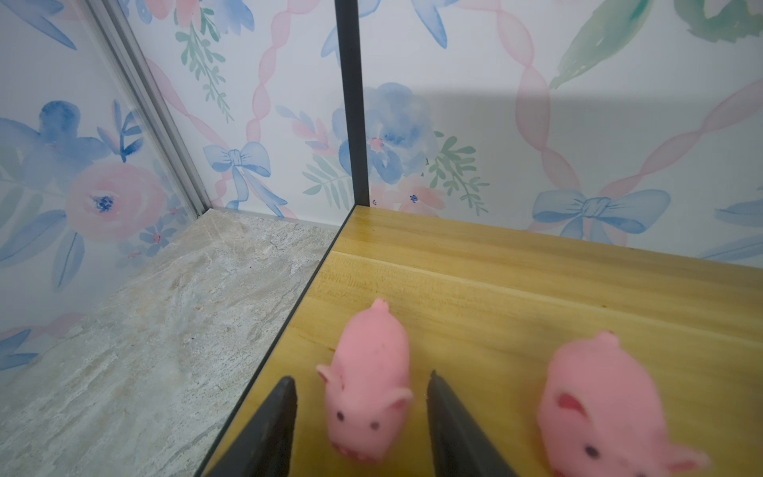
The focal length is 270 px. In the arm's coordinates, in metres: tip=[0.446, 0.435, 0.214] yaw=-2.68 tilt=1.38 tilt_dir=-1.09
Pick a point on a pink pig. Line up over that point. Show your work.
Pink pig: at (368, 388)
Where the gripper would land: (357, 390)
Offset right in the image ~ 0.004 m
Offset up in the image ~ -0.007 m
Image right, in the arm's axes = (cos(yaw), sin(yaw)) = (cos(-2.68), sin(-2.68)) = (-0.895, -0.445)
Image up, in the arm's axes = (-sin(yaw), cos(yaw)) = (0.445, -0.895)
Move = offset right * image right + offset up * image up = 0.004 * (-0.895, -0.445) + (-0.007) * (0.445, -0.895) = (-0.007, 0.004) m
New position = tip + move = (0.446, 0.435) + (-0.007, 0.004) = (0.439, 0.439) m
Length of the move = sqrt((-0.007)**2 + 0.004**2) = 0.008 m
Lined up before the move (within 0.02 m)? 0.008 < 0.02, so yes
